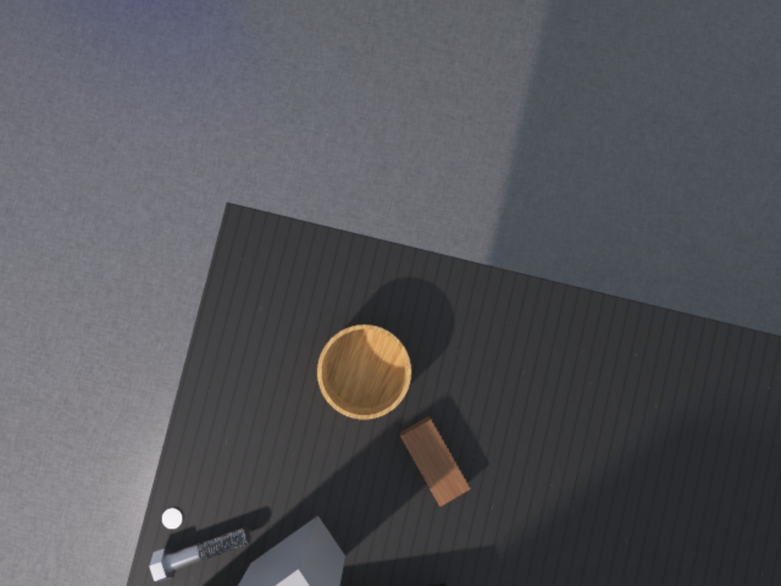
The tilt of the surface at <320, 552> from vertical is 0°.
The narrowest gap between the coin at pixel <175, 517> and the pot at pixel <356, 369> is 232 millimeters.
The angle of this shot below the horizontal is 87°.
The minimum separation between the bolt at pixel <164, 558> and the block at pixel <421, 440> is 214 millimeters.
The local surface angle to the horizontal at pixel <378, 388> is 0°.
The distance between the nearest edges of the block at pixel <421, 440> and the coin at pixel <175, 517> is 284 millimeters.
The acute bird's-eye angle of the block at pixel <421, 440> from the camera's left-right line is 60°.
